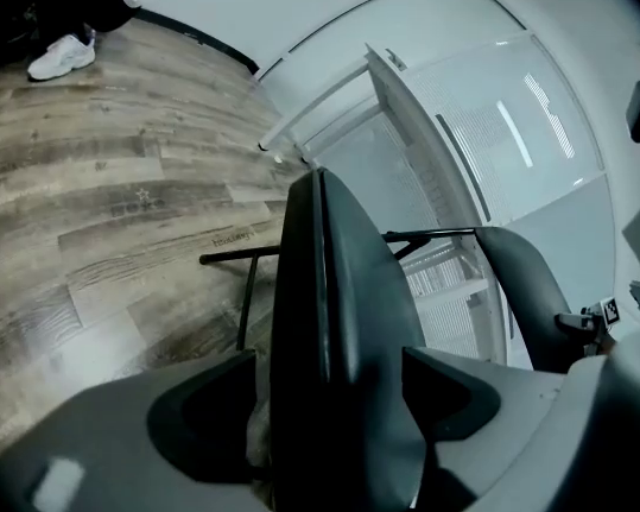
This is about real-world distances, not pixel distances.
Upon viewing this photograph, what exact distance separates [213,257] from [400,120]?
3.721 ft

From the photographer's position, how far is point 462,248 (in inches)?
35.55

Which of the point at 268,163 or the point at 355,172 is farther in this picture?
the point at 355,172

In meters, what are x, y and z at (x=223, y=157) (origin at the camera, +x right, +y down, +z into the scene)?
(-0.394, -0.405, 0.642)

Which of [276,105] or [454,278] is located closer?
[454,278]

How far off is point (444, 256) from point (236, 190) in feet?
4.205

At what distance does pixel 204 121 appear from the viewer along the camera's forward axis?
0.610 meters

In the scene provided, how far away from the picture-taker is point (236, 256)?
419 millimetres

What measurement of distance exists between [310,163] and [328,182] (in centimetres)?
136.2

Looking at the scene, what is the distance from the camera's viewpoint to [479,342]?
3.446ft

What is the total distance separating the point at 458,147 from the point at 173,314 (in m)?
1.596

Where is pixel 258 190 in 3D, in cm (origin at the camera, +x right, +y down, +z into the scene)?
(-27.0, -28.6, 74.4)

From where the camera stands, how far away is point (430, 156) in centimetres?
66.1

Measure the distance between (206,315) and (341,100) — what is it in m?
1.576

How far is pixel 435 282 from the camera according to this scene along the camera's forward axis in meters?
1.234

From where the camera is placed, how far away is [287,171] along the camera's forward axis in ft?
3.394

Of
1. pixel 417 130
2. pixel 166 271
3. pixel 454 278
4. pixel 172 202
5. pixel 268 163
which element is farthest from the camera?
pixel 454 278

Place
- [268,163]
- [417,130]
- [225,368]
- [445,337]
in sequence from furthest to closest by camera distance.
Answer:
[445,337]
[268,163]
[417,130]
[225,368]

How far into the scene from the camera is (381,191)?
1.218 m

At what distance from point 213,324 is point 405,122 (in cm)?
116.2

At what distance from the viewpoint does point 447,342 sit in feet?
4.317

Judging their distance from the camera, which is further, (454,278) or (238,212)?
(454,278)

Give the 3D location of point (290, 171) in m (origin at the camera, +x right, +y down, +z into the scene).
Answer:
(-0.186, -0.524, 1.057)
